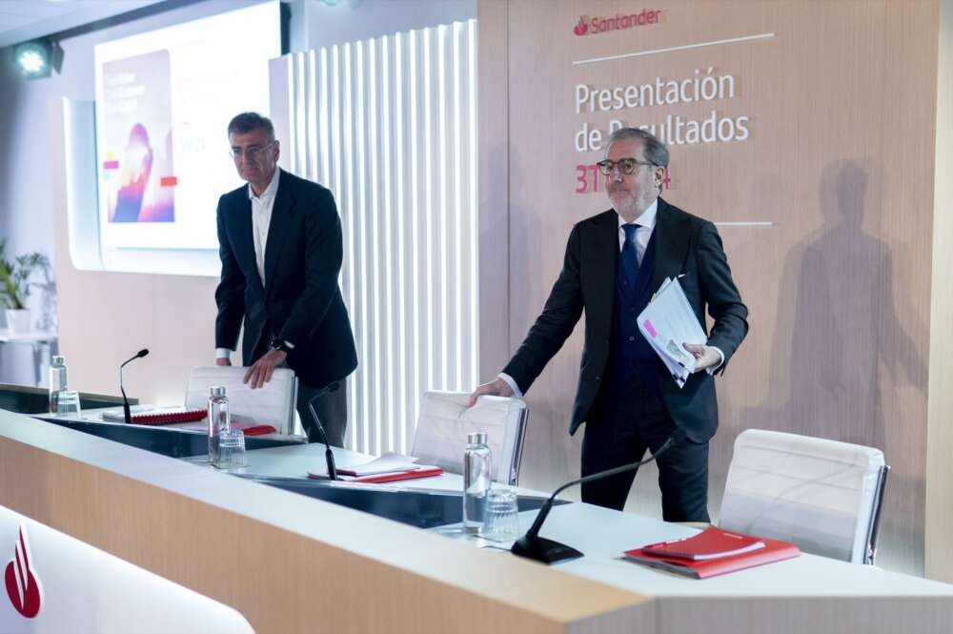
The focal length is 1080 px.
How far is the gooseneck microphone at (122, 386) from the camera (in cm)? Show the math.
Edge pixels: (144, 347), (125, 423)
Actual span across the view ≈ 27.3 cm
Span in pixels = √((144 - 125)² + (423 - 347)²) = 78 px
Distance = focal length × actual span / span in pixels = 1080 × 27.3 / 78 = 378.0 cm
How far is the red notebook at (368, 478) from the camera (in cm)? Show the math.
Edge pixels: (311, 479), (443, 471)
Actual span across the view ≈ 37.0 cm
Span in pixels = √((443 - 311)² + (479 - 471)²) = 132 px
Distance = focal length × actual span / span in pixels = 1080 × 37.0 / 132 = 302.7 cm
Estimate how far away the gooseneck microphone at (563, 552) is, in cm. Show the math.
Edge pixels: (511, 552), (671, 437)
Actual span across the view ≈ 40.4 cm
Span in pixels = √((671 - 511)² + (552 - 437)²) = 197 px
Distance = focal length × actual span / span in pixels = 1080 × 40.4 / 197 = 221.5 cm
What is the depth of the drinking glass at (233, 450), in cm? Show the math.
Edge pixels: (232, 428), (232, 471)
Actual span across the view ≈ 12.7 cm
Span in pixels = 471 - 428 = 43 px
Distance = focal length × actual span / span in pixels = 1080 × 12.7 / 43 = 319.0 cm
